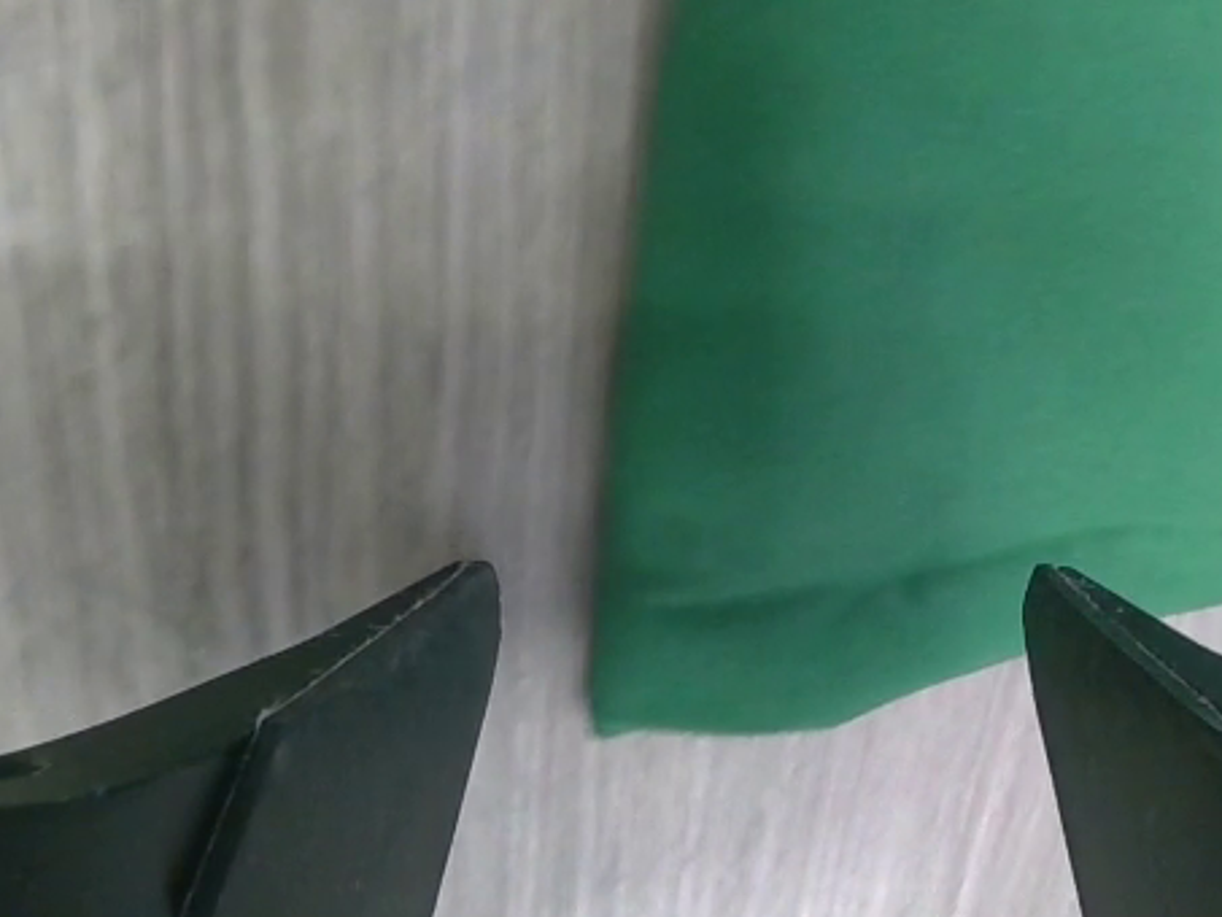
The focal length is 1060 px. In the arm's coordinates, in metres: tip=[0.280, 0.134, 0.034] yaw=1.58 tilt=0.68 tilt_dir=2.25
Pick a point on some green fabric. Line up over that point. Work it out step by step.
Green fabric: pixel (1139, 179)
Where the gripper would land: (694, 535)
Offset right in the image ≈ 0.075 m
Offset up in the image ≈ 0.048 m
Image right, in the arm's axes = (cos(yaw), sin(yaw)) = (cos(1.58), sin(1.58)) = (-0.009, 1.000)
Image up, in the arm's axes = (-sin(yaw), cos(yaw)) = (-1.000, -0.009)
Move = offset right × image right + offset up × image up = 0.075 × (-0.009, 1.000) + 0.048 × (-1.000, -0.009) = (-0.049, 0.075) m
Goal = tip + move = (0.280, 0.134) + (-0.049, 0.075) = (0.231, 0.209) m
Length of the move = √((-0.049)² + 0.075²) = 0.090 m
Lined up to begin with (within 0.02 m)? 0.090 ≥ 0.02, so no
